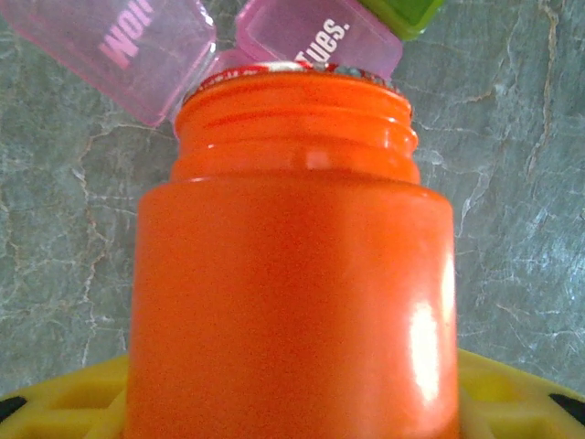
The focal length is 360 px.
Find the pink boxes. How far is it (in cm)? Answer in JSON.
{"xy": [315, 33], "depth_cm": 9.0}
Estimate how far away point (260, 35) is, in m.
0.088
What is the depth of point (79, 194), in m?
0.104
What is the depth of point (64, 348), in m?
0.108
